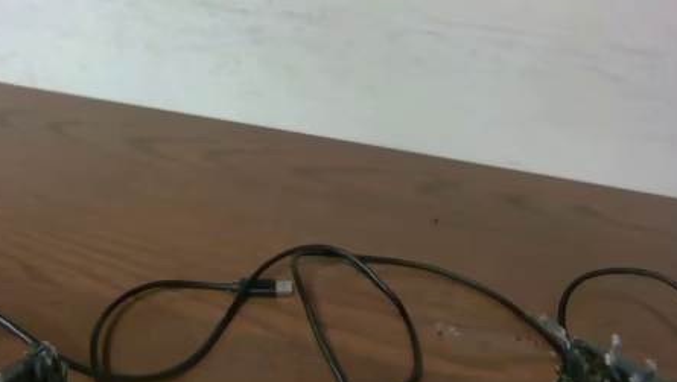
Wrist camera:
(1) Am I right that point (76, 201) is closer to the camera than point (277, 341), or not? (yes/no)
Solution: No.
(2) Estimate the distance between the camera and point (215, 17).
Solution: About 23 inches.
(3) Quick one: depth of point (69, 12)?
Solution: About 24 inches.
(4) Please report the distance between the lens and point (57, 332).
Solution: About 12 inches.
(5) Estimate depth: point (54, 265).
Solution: About 14 inches.
(6) How far is point (396, 303) from where the picture was taken?
Solution: About 14 inches.
